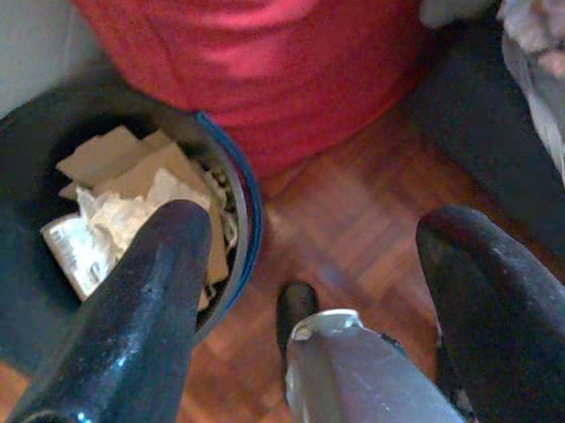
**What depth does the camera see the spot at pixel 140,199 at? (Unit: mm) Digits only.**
522

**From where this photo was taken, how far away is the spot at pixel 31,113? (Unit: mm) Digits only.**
409

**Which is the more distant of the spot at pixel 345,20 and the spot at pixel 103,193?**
spot at pixel 103,193

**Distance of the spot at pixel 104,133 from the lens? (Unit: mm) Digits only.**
478

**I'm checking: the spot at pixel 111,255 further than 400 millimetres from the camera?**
Yes.

